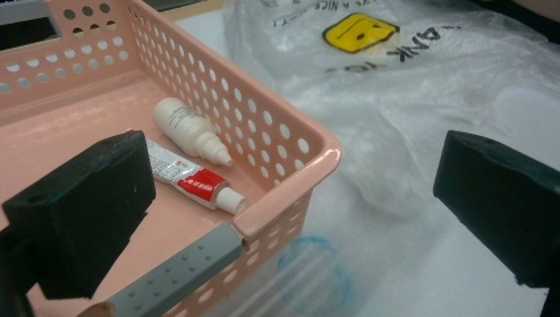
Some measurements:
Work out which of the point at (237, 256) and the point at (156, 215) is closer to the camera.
point at (237, 256)
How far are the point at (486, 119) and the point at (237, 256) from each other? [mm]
297
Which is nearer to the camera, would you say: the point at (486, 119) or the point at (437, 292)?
point at (437, 292)
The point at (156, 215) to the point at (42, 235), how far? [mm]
152
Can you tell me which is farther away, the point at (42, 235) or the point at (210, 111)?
point at (210, 111)
